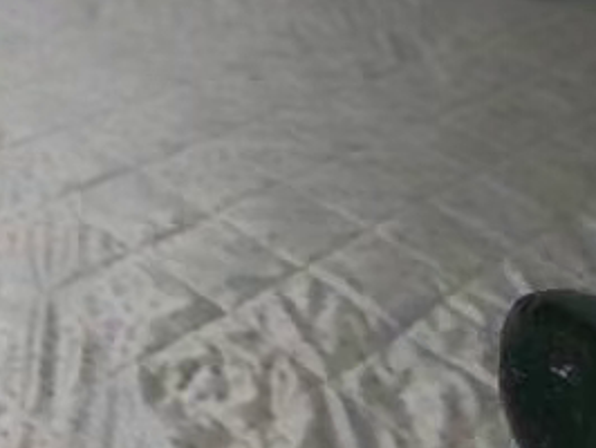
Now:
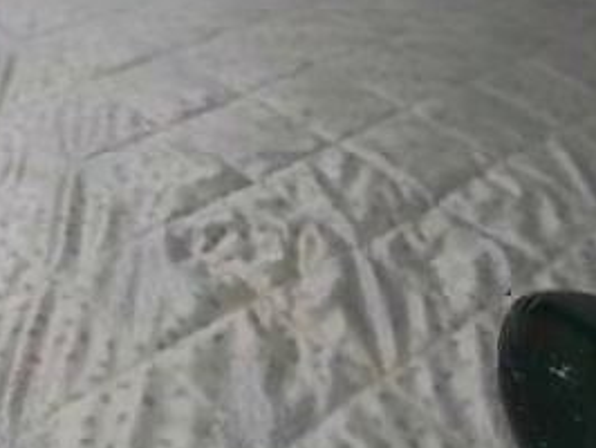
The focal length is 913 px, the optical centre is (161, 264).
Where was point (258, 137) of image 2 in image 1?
[227, 262]
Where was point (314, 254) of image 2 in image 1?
[287, 391]
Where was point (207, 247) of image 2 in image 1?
[181, 385]
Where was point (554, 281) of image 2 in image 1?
hidden
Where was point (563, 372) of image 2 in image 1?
on the gripper
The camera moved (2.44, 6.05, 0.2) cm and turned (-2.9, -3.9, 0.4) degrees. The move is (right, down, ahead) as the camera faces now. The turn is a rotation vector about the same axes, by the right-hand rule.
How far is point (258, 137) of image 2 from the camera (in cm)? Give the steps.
Match in image 1: (227, 262)
Lens distortion: small
Without the rotation = (227, 262) rotated by (2.9, 3.9, -0.4) degrees = (290, 215)
Parallax in y = 215 - 137 = 78 px
Pixels from centre = 215 - 264 = -49 px
Depth = (focal length × move down - pixels from centre × move ahead) / parallax = (913 × 6.05 - (-49) × 0.2) / 78 = (5523.65 - (-9.8)) / 78 = 5533.45 / 78 = 70.9 cm
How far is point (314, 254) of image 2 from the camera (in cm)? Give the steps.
Match in image 1: (287, 391)
Lens distortion: small
Without the rotation = (287, 391) rotated by (2.9, 3.9, -0.4) degrees = (351, 344)
Parallax in y = 344 - 254 = 90 px
Pixels from centre = 344 - 264 = 80 px
Depth = (focal length × move down - pixels from centre × move ahead) / parallax = (913 × 6.05 - 80 × 0.2) / 90 = (5523.65 - 16) / 90 = 5507.65 / 90 = 61.2 cm
